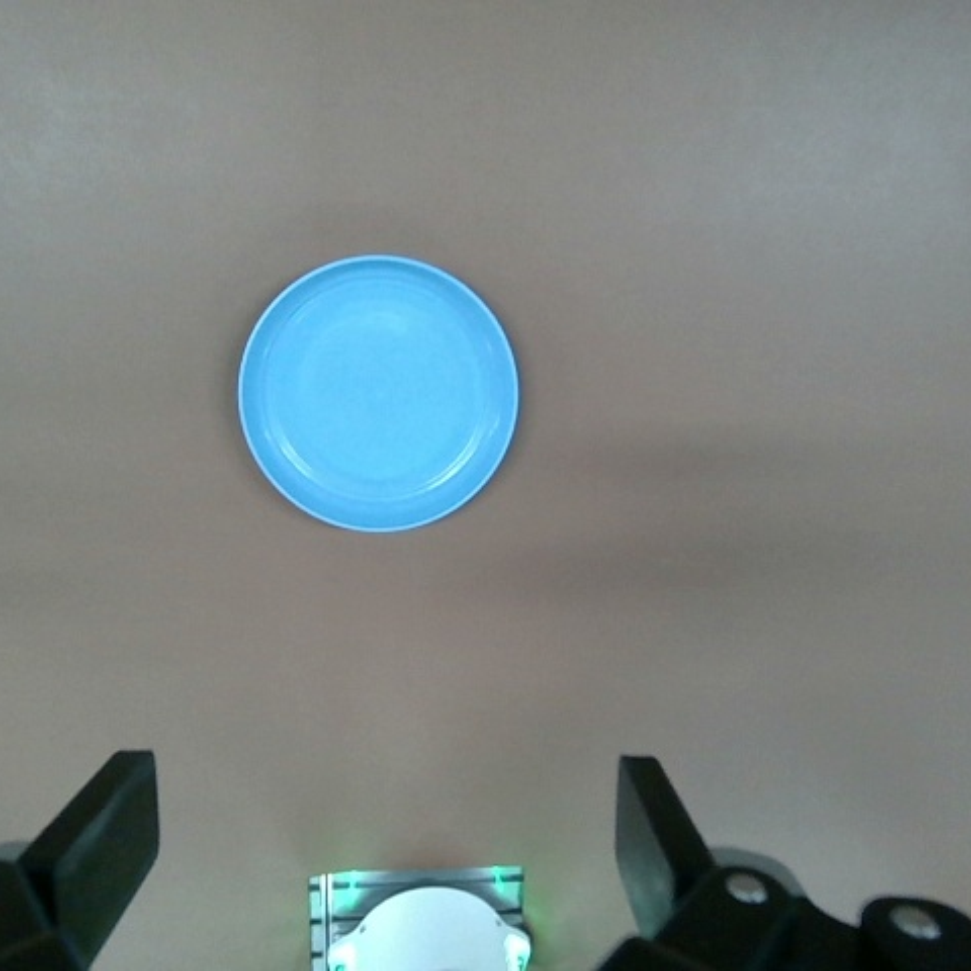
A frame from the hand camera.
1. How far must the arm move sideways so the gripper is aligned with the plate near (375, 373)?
In the left-right direction, the plate near (375, 373) is displaced from the claw by 37 millimetres to the left.
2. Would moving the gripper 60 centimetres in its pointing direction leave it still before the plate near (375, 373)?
no
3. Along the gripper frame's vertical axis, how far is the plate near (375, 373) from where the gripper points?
The TCP, moving up or down in the gripper's own frame to center on the plate near (375, 373), needs to go 96 millimetres up.
